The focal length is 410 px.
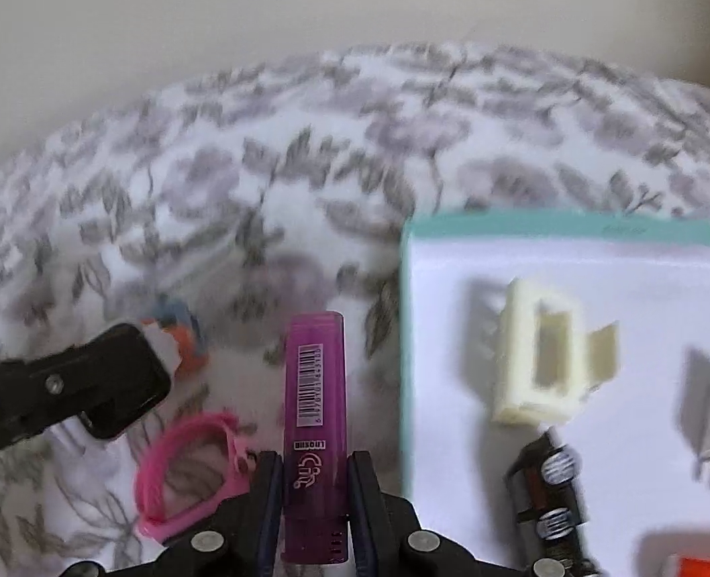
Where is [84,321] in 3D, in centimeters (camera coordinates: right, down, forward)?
(-17.9, 1.6, 23.3)

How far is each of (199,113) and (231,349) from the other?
0.259 m

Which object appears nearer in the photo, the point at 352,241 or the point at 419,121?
the point at 352,241

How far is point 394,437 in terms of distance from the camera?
16.5 centimetres

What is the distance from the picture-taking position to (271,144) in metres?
0.288

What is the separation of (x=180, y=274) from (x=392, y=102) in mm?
198

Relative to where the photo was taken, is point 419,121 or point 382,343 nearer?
point 382,343

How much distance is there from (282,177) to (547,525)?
242 mm

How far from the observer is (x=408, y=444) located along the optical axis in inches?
5.37

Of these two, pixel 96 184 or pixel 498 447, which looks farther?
pixel 96 184

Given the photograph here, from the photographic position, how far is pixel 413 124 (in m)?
0.274

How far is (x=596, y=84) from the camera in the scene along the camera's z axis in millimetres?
286

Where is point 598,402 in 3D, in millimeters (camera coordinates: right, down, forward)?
(108, 45, 154)

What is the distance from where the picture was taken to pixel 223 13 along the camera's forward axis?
1.126 feet

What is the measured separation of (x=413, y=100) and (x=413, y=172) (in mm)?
87

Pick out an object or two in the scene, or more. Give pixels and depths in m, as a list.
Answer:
- cream hair clip [537,369]: 0.143 m
- teal-rimmed tray [571,225]: 0.180 m
- purple lighter [314,433]: 0.115 m
- black toy car [551,500]: 0.112 m

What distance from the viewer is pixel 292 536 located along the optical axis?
0.101 m

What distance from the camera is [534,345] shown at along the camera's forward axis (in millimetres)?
143
